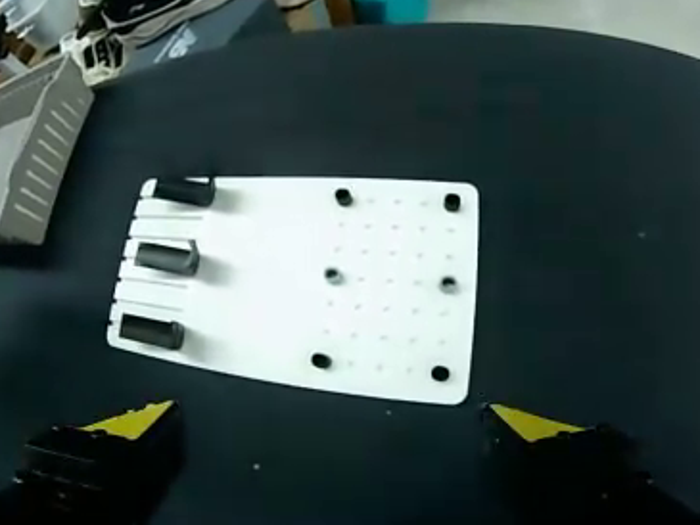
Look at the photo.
Prompt: How far from the camera would you say point <79, 261> is?
Response: By my estimate, point <79, 261> is 350 millimetres from the camera.

Prompt: Judging from the image, how far is point <630, 263> from point <275, 365>?
Response: Going straight from point <630, 263> to point <275, 365> covers 279 millimetres.

Prompt: Is point <514, 313> nearer the camera than point <484, 29>, or is it the reverse?
Response: Weighing point <514, 313> against point <484, 29> for camera distance, the nearer is point <514, 313>.

